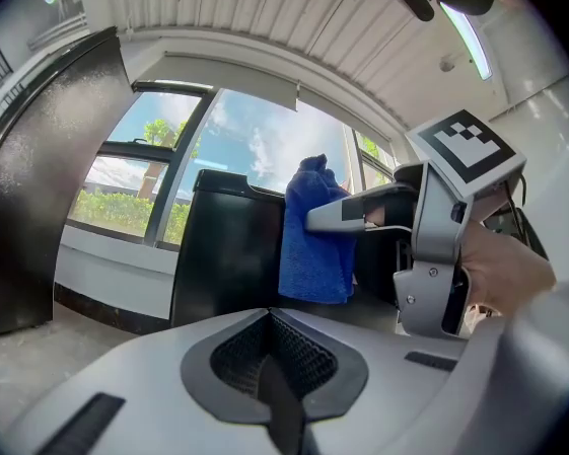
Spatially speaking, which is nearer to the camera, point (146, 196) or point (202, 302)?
point (202, 302)

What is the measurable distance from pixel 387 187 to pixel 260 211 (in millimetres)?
134

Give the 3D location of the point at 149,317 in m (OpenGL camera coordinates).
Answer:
(-0.552, -0.374, -0.433)

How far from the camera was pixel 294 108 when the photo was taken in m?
1.394

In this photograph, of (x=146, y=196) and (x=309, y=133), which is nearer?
(x=146, y=196)

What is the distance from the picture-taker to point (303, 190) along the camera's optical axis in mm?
167

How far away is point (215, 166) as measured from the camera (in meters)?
1.001

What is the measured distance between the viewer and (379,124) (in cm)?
202.4

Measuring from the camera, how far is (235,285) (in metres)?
0.154

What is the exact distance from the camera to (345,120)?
1763mm

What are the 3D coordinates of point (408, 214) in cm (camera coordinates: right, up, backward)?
(9.4, 1.1, -10.2)

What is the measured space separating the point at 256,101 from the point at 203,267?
1732 millimetres

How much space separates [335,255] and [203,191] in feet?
0.543

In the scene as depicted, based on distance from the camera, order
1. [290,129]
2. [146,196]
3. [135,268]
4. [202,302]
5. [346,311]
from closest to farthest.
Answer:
[202,302] < [346,311] < [135,268] < [146,196] < [290,129]

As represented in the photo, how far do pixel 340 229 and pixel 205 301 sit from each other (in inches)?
5.97

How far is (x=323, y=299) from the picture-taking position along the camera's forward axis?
136 mm

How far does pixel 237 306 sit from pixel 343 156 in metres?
1.897

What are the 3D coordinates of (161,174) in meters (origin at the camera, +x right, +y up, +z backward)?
(-0.839, 0.380, -0.845)

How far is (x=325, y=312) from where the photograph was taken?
7.25 inches

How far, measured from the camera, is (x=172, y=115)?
96.2cm

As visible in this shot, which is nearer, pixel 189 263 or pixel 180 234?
pixel 189 263

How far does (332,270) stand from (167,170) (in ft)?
3.702

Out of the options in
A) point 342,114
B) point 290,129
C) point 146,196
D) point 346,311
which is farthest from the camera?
point 342,114
